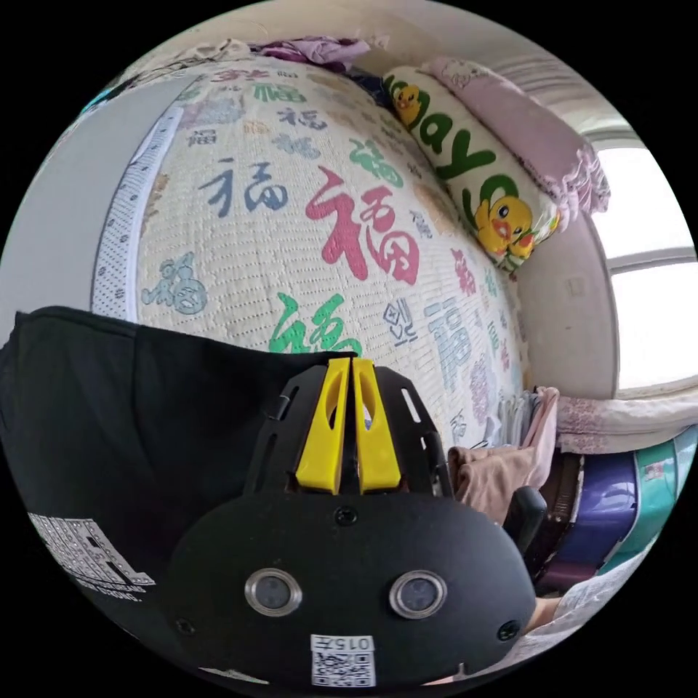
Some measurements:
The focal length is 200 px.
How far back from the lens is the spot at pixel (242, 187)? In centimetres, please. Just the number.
19.6
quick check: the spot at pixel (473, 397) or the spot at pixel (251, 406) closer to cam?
spot at pixel (251, 406)
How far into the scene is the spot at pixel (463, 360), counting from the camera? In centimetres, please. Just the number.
42.4
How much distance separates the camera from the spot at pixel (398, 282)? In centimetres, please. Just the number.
32.5
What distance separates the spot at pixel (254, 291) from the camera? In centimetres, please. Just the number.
20.4
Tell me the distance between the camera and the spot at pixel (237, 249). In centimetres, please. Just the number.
19.5
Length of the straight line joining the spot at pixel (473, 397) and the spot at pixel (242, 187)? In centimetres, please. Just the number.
61.1
